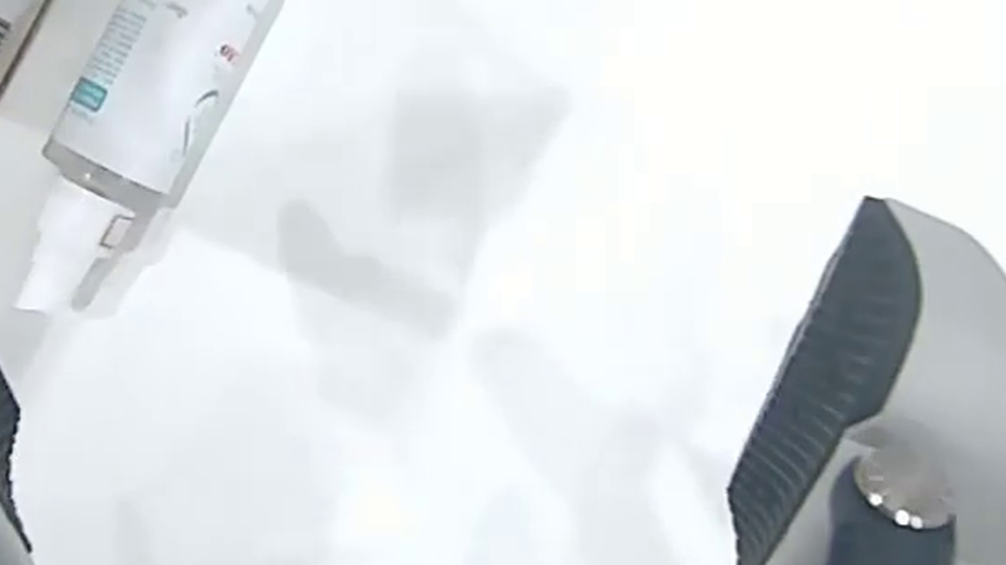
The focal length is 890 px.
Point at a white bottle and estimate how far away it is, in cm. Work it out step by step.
Location: (163, 50)
Edges: (79, 77), (203, 143)
Span in pixels = sqrt((203 - 79)^2 + (143 - 77)^2) = 140 px
True span ≈ 4.2 cm
Distance from the camera = focal length * true span / span in pixels = 890 * 4.2 / 140 = 26.7 cm
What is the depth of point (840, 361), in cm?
9.0
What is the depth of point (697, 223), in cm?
26.8
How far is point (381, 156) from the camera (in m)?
0.286
